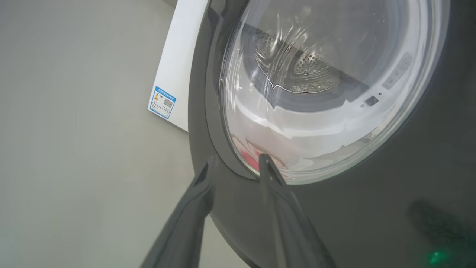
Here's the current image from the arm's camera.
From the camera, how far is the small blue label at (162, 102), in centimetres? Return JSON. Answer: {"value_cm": 63.3}
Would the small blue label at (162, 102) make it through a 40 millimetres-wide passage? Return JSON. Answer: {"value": false}
